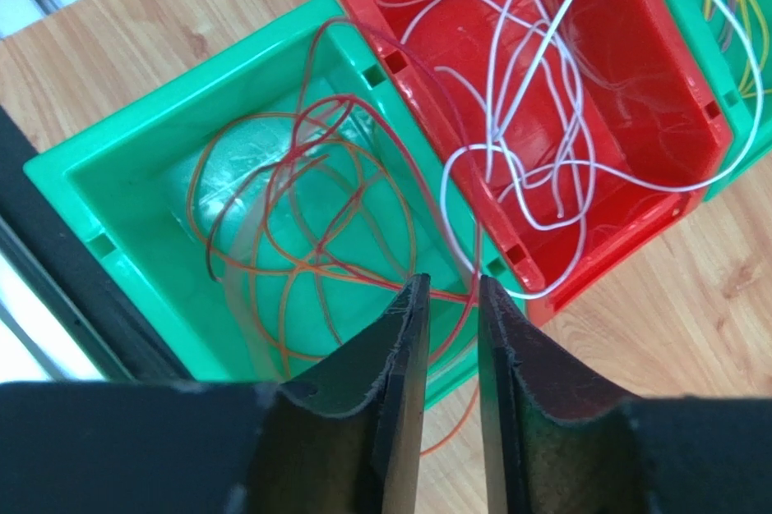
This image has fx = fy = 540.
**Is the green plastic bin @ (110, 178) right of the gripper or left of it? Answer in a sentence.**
The lateral correction needed for the green plastic bin @ (110, 178) is to the left.

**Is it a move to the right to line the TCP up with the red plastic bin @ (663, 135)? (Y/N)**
Y

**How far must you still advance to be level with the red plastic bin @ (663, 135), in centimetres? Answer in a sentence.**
The forward offset of the red plastic bin @ (663, 135) from the gripper's fingertips along the approach axis is 12.8 centimetres.

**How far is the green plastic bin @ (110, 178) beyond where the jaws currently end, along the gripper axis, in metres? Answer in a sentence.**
The approach-axis offset between the TCP and the green plastic bin @ (110, 178) is 0.061 metres.

